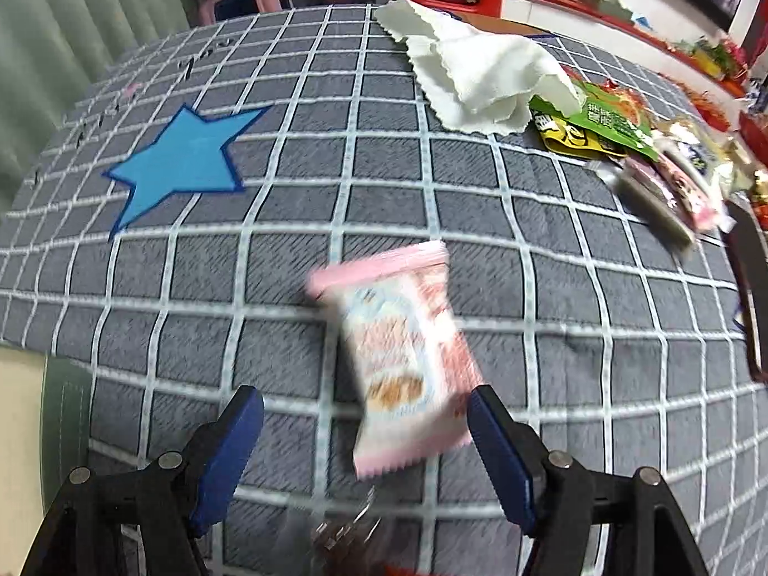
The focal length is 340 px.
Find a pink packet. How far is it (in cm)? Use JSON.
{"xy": [417, 373], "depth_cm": 11.6}
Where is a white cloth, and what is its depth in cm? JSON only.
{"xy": [479, 79], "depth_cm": 18.7}
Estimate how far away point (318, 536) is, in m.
0.100
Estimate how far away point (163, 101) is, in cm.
21.6
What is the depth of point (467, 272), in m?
0.146
